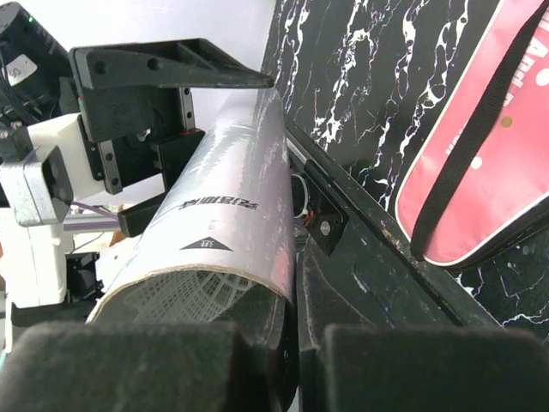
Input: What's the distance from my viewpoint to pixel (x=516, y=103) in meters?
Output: 0.267
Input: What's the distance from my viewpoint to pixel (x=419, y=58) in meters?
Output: 0.363
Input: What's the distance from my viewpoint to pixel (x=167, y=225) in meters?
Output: 0.120
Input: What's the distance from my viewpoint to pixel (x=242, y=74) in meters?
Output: 0.265
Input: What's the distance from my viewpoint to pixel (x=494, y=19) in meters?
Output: 0.278
